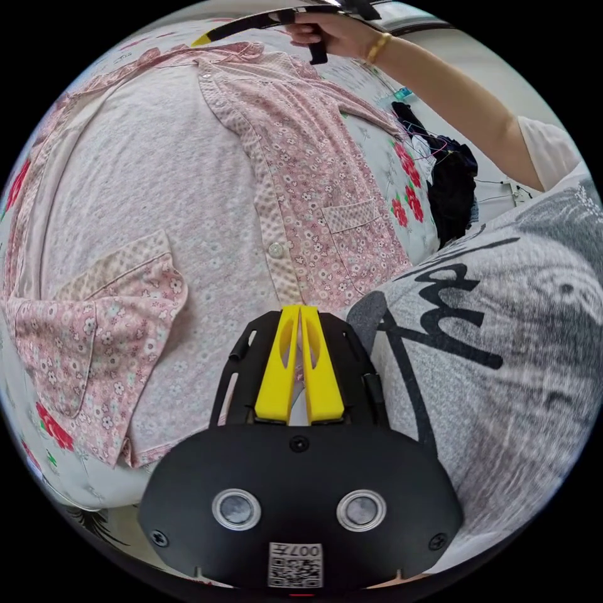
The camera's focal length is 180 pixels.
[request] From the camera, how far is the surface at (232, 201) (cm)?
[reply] 14.2 cm
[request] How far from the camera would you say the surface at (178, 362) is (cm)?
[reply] 12.6 cm
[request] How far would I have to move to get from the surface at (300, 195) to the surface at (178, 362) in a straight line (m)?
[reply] 0.212 m
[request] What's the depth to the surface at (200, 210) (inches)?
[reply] 5.0 in
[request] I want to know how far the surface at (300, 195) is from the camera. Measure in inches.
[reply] 7.1 in
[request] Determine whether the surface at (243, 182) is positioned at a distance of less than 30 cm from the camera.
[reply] yes
